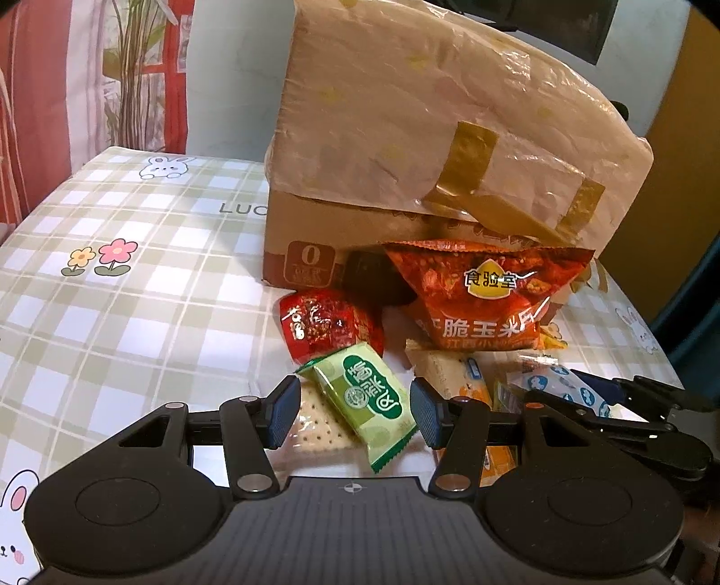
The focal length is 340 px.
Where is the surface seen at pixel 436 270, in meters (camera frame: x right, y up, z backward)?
(0.050, 0.021, -0.196)

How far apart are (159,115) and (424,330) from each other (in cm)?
66.4

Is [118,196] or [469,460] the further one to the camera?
[118,196]

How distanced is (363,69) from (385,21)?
0.101 feet

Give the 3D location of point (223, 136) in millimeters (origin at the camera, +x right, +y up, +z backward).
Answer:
(-458, 599, -1026)

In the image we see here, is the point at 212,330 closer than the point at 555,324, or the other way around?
the point at 212,330

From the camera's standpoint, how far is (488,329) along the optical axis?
0.198 metres

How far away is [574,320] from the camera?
0.339 metres

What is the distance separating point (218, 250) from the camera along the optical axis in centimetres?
28.2

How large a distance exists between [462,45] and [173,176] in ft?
1.194

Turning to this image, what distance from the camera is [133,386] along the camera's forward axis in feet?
0.585

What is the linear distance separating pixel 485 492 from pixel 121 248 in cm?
32.4

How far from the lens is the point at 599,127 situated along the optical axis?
0.517ft

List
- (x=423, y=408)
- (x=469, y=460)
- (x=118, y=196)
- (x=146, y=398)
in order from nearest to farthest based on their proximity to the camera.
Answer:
(x=469, y=460) < (x=423, y=408) < (x=146, y=398) < (x=118, y=196)

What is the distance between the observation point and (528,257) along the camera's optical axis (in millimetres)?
180

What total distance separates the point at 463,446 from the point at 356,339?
170 millimetres

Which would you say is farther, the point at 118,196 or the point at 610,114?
the point at 118,196

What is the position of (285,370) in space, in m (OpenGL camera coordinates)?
(-0.045, -0.043, -0.218)

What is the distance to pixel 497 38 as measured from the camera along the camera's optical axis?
0.131 meters

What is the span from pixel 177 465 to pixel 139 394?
0.152m

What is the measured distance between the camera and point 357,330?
0.245 metres

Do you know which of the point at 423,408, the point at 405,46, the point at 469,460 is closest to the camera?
the point at 469,460

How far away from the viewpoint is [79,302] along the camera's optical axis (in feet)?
0.673
